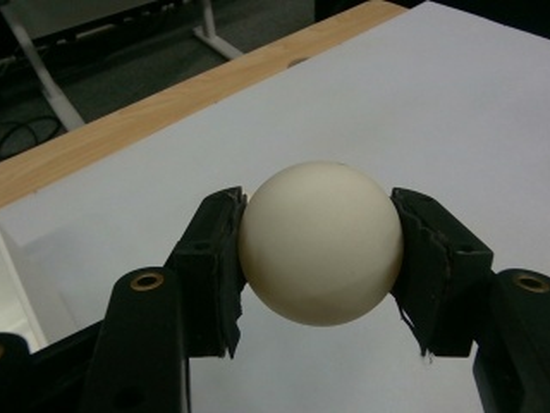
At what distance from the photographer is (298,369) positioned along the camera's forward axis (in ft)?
0.754

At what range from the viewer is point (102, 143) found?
0.411 meters

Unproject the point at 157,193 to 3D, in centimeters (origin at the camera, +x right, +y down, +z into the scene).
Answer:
(-10.4, -1.1, 33.1)

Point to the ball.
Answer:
(318, 243)

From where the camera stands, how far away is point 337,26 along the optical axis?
0.571 metres

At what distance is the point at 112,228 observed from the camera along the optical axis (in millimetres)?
308

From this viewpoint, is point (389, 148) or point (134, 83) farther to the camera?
point (134, 83)

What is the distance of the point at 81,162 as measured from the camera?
0.393 metres

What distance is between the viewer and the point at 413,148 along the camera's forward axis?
35.5 cm

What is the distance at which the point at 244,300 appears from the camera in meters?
0.262

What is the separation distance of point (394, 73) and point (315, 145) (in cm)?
16.4

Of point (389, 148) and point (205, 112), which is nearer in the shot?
point (389, 148)

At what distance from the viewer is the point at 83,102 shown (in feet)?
5.023

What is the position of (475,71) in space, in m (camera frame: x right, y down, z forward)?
(0.239, -0.161, 0.438)

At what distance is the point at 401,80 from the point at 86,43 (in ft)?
6.028

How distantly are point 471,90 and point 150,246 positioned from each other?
1.237ft

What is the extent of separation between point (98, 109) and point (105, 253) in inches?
55.12

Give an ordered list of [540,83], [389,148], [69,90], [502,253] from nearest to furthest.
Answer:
[502,253] → [389,148] → [540,83] → [69,90]
